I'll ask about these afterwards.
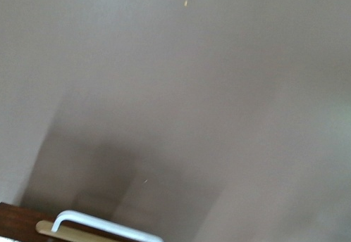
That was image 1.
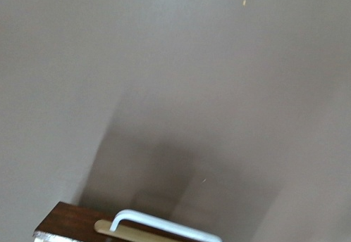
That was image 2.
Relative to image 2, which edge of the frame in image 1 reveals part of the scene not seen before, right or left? right
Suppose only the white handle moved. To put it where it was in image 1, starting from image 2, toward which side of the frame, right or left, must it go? left
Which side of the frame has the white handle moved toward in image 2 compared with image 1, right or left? right
